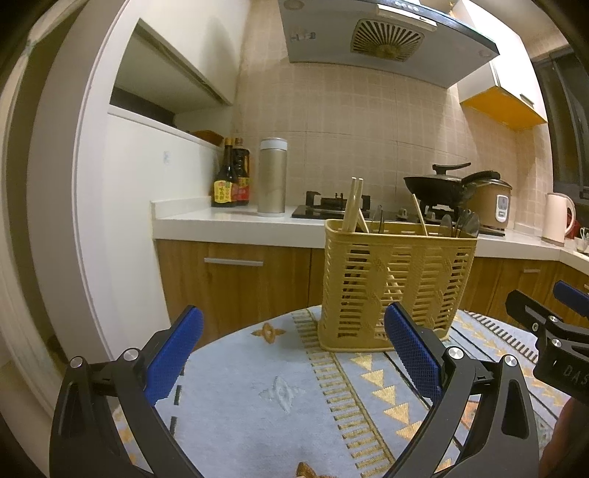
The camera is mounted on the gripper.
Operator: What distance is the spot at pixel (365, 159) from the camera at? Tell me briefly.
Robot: Maybe 974 mm.
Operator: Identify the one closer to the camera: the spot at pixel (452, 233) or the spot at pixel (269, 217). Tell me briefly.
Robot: That's the spot at pixel (452, 233).
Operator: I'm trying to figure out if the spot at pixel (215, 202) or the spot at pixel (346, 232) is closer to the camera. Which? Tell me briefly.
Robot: The spot at pixel (346, 232), by the look of it.
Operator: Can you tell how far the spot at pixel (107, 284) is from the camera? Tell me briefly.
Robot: The camera is 330 mm from the spot at pixel (107, 284).
